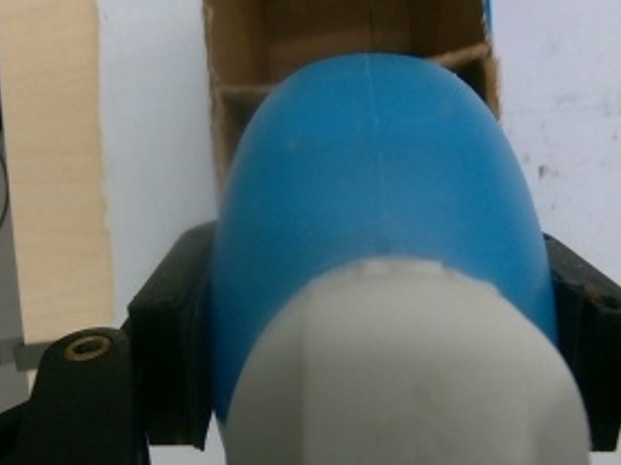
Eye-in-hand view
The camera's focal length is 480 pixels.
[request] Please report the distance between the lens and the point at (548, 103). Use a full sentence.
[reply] From the lens, the point at (548, 103) is about 32.1cm away.
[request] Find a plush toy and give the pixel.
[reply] No plush toy in view, so I can't say.
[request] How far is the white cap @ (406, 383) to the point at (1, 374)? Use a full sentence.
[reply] Going straight from the white cap @ (406, 383) to the point at (1, 374) covers 128.8cm.
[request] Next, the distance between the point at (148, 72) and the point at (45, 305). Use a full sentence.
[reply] Going straight from the point at (148, 72) to the point at (45, 305) covers 19.6cm.
